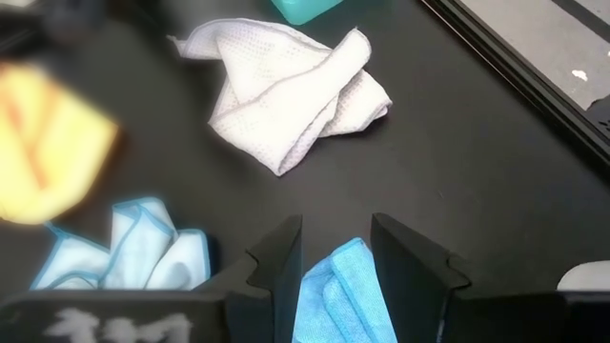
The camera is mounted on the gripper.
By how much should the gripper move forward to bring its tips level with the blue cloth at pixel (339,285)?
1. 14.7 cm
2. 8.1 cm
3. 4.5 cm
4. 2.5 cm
1
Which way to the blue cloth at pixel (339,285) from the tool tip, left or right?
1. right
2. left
1
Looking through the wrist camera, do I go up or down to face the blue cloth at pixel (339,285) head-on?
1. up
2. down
2
